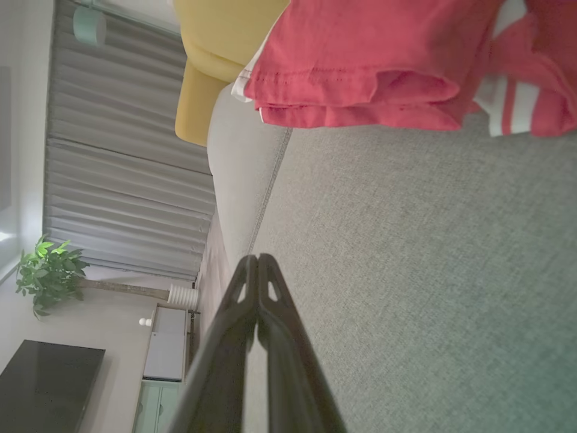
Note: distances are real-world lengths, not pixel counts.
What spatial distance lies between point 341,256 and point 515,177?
110 mm

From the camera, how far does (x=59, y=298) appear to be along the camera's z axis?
2.861m

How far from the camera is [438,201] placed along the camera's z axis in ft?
0.512

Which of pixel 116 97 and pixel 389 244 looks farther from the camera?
pixel 116 97

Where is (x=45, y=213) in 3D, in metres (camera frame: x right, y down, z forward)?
(-3.018, -0.056, 3.349)

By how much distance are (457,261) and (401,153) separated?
7.6cm

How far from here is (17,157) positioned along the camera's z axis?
2.838m

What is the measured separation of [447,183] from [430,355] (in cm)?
8.2

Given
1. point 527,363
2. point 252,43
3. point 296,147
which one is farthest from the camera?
point 252,43

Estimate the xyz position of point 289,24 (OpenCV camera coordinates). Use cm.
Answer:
(0.0, -11.6, 18.8)

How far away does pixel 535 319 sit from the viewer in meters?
0.110

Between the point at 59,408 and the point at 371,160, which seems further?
the point at 59,408

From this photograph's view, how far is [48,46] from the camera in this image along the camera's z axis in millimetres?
2721

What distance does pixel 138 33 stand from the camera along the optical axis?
3.059 metres

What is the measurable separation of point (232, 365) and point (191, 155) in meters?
3.832

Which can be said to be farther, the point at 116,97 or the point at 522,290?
the point at 116,97

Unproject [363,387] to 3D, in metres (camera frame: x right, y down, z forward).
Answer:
(0.043, 0.098, 0.166)

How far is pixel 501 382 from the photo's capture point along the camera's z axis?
0.113m

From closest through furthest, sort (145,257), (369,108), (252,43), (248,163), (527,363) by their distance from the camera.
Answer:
(527,363), (369,108), (248,163), (252,43), (145,257)

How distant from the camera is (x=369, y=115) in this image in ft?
0.523

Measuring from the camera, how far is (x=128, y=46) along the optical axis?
306.4 centimetres

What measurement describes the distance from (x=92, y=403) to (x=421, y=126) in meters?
2.985

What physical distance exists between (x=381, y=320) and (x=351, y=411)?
5.7 cm
